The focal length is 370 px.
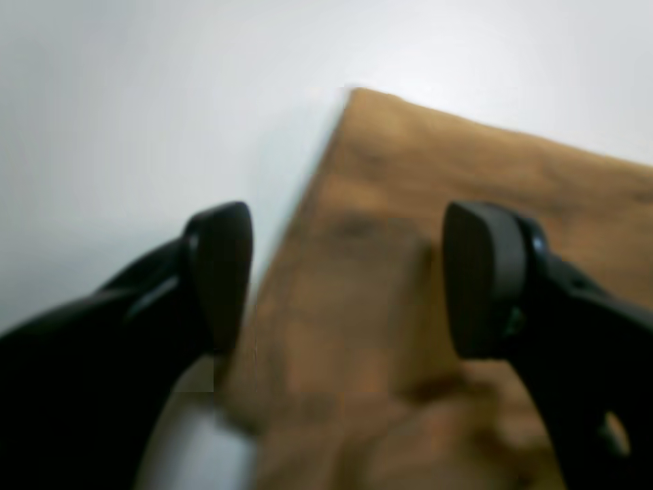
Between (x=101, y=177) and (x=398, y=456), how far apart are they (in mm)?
149

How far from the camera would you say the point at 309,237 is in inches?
5.43

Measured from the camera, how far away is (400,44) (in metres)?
0.150

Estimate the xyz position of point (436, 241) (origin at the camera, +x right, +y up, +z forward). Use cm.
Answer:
(4.1, 0.1, 13.4)

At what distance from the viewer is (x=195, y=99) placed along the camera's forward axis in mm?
152

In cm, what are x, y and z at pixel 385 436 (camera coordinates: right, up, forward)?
(2.0, -6.4, 12.1)

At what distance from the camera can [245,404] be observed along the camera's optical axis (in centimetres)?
12.7

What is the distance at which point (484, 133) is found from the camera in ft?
0.454

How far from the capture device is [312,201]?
0.458 ft

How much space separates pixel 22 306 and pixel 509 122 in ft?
0.646

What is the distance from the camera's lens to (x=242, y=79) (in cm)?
15.2

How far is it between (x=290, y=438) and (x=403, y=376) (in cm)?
4.3

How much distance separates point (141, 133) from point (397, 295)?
0.118 meters

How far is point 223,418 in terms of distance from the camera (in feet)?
0.427

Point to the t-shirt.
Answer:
(520,204)
